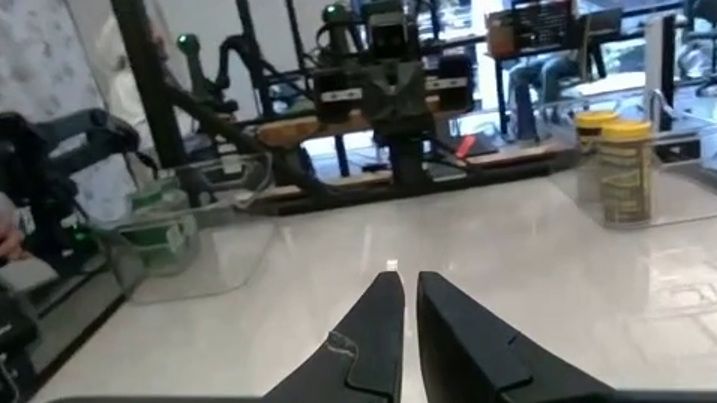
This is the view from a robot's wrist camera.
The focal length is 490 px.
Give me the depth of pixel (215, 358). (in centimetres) 43.4
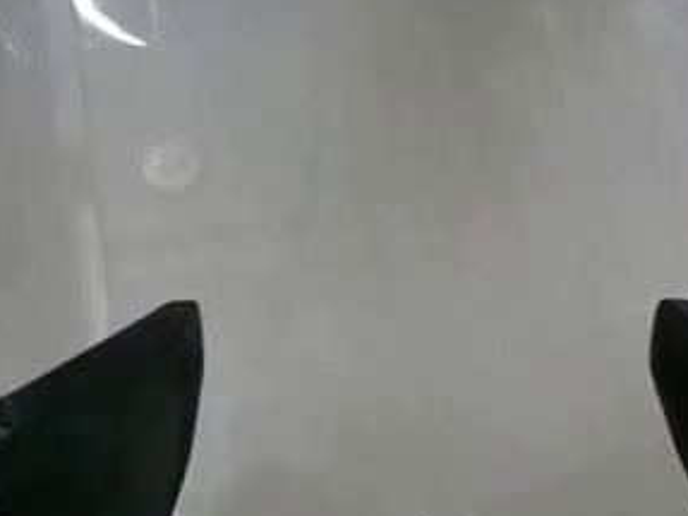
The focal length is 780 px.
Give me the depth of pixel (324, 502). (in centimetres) 42.3
